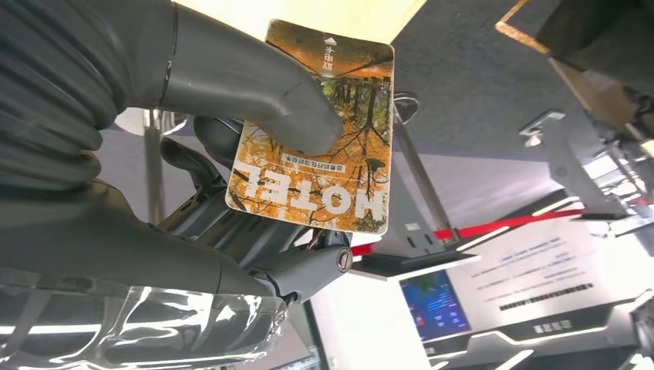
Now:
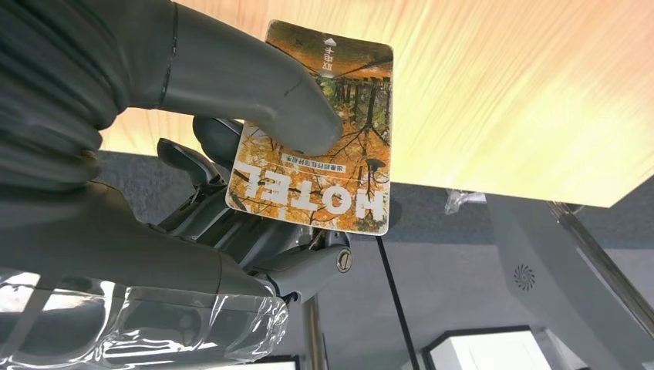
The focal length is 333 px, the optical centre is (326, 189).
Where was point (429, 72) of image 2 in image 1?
out of view
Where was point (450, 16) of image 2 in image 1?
out of view
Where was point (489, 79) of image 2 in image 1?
out of view
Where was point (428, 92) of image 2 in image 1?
out of view
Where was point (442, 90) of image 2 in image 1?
out of view
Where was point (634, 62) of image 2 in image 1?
out of view
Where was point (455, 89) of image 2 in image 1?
out of view
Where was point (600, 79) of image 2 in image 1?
out of view
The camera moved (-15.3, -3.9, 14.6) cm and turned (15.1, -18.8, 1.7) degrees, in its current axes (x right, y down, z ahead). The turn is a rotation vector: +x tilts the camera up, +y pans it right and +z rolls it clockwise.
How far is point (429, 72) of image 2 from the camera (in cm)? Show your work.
Same point in image 1: out of view, so can't triangulate
Depth: about 26.8 cm
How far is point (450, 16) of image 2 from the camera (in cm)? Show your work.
Same point in image 1: out of view, so can't triangulate
Depth: about 23.8 cm
